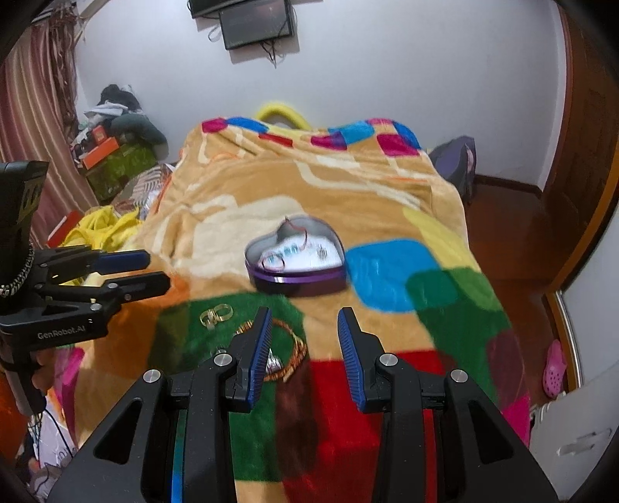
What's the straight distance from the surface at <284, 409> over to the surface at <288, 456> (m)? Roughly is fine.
0.04 m
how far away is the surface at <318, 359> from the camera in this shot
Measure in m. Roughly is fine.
0.18 m
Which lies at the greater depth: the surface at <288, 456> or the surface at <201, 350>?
The surface at <201, 350>
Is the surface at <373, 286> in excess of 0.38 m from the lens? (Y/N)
N
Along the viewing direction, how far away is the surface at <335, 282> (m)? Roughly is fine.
0.22 m
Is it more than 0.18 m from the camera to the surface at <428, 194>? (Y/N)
Y
